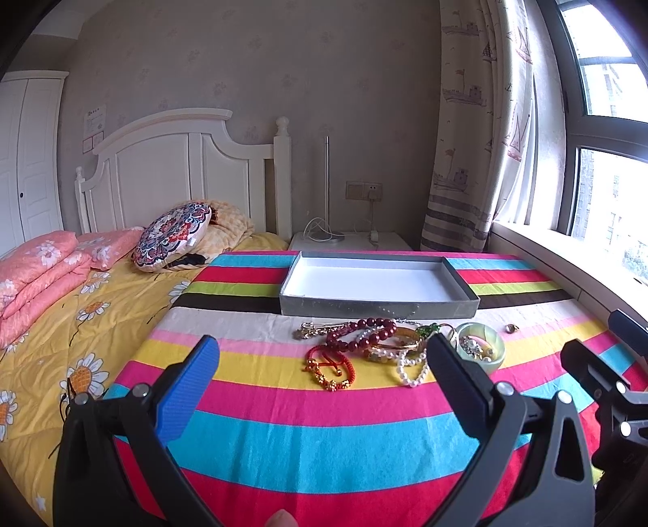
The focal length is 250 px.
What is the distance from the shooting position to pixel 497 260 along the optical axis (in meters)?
0.531

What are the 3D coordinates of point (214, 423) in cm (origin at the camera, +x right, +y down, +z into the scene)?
(-9.9, 14.3, 18.1)

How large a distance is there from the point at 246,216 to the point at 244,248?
0.793 feet

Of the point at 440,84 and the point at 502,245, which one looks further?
the point at 440,84

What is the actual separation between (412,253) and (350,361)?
37.7cm

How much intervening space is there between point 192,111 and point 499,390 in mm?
1351

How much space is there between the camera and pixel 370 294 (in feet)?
1.277

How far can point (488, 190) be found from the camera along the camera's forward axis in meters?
0.610

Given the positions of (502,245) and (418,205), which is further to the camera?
(418,205)

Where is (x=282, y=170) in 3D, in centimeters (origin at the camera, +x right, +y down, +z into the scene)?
(-18.2, -43.4, 106.5)

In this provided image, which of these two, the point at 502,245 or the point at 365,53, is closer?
the point at 502,245

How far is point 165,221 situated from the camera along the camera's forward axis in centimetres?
87.7

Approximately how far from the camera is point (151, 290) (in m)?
0.698

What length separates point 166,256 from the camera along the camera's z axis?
751mm

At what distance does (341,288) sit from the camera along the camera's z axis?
406 millimetres

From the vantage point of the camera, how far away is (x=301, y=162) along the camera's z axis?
110.0 centimetres

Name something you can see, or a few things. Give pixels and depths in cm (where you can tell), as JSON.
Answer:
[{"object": "yellow floral quilt", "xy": [61, 324]}, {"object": "dark red bead bracelet", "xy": [365, 335]}, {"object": "red cord bracelet", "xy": [330, 365]}, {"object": "patterned cushion", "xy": [174, 237], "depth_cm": 75.7}, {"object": "white nightstand", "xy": [348, 241], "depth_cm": 108.6}, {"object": "empty grey tray", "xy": [379, 306], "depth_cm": 32.4}]

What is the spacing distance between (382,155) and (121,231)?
1484 millimetres
